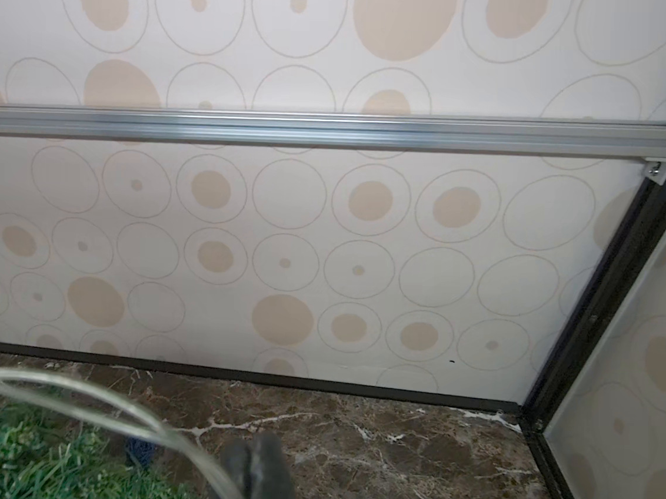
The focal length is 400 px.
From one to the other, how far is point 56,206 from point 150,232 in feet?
0.499

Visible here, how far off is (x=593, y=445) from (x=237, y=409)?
0.515m

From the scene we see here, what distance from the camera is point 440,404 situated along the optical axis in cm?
72.2

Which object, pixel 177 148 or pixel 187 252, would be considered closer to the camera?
pixel 177 148

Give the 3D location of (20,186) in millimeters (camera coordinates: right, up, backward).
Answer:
(-478, 90, -515)

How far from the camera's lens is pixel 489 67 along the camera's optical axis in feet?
1.571

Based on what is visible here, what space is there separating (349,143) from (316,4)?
0.481ft

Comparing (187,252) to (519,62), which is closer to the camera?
(519,62)

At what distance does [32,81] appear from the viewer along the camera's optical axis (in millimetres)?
438

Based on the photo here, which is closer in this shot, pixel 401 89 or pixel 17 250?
pixel 401 89

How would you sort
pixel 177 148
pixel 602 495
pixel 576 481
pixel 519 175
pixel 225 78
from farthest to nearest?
pixel 576 481 → pixel 602 495 → pixel 519 175 → pixel 177 148 → pixel 225 78

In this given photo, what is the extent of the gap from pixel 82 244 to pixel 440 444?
24.91 inches

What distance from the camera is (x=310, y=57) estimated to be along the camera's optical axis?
45.6cm

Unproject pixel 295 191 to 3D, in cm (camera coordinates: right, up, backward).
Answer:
(-5.6, 7.6, -55.1)

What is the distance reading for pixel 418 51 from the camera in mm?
463

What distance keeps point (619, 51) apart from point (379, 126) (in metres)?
0.252

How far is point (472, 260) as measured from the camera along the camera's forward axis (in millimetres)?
619

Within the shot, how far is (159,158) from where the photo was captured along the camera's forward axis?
0.510 meters

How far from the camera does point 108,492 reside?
224 millimetres

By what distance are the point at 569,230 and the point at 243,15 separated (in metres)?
0.489

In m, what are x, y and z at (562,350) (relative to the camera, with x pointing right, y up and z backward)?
(0.332, -0.139, -0.690)

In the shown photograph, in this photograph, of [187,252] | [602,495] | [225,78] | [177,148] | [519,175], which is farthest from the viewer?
[602,495]

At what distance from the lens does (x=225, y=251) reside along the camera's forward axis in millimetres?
599
